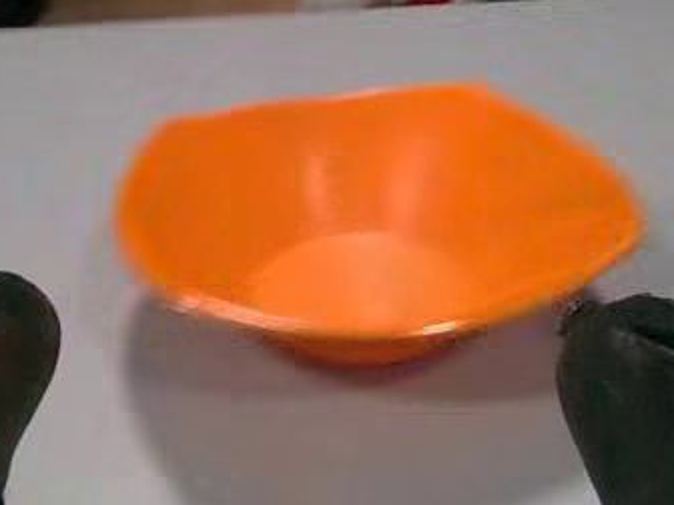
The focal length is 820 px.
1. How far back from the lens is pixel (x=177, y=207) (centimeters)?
The depth is 34.2 centimeters.
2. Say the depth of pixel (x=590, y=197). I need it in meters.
Pixel (x=590, y=197) sits about 0.308 meters away.
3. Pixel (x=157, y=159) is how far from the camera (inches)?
13.7 inches, roughly.
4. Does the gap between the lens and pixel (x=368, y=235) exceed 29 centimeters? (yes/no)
yes
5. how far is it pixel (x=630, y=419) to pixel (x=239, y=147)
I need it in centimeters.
roughly 30.7 centimeters
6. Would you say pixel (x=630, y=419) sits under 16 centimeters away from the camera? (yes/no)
yes
